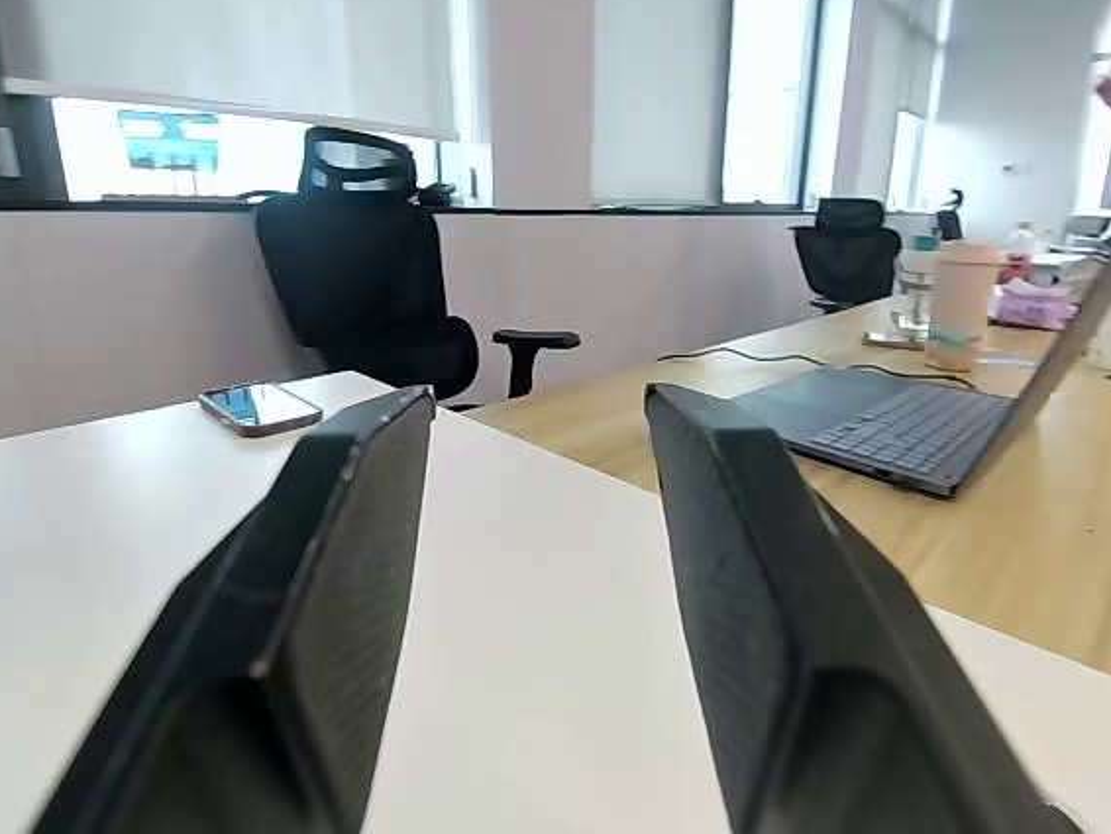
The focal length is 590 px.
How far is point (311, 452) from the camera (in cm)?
7.3
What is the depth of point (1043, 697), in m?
0.264
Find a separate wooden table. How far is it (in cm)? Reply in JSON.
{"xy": [1066, 542], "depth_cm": 40.4}
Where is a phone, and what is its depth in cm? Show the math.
Location: (258, 407)
Endpoints: (205, 411), (322, 411)
Span in pixels = 322 - 205 = 117 px
Real span: about 13.0 cm
Distance from the camera = focal length * real span / span in pixels = 590 * 13.0 / 117 = 65.6 cm
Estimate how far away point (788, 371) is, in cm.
84.7
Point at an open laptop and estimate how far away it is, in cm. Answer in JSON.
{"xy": [870, 418], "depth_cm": 62.7}
